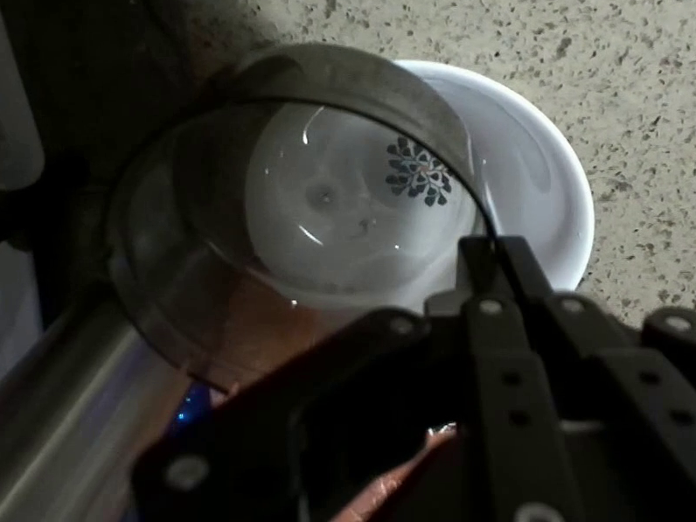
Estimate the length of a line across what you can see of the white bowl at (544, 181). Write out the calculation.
Physical size ≈ 9.7 cm
Opposite edges: (461, 68), (585, 268)
Apparent size = √((585 − 461)² + (268 − 68)²) = 235 px
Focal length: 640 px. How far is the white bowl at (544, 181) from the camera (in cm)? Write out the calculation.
Depth = focal length × physical size / apparent size = 640 × 9.7 / 235 = 26.4 cm
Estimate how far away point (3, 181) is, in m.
0.312
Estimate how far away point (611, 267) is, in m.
0.339
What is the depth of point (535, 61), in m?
0.293
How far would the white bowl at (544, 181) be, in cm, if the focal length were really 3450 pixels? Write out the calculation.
Depth = focal length × physical size / apparent size = 3450 × 9.7 / 235 = 142.4 cm
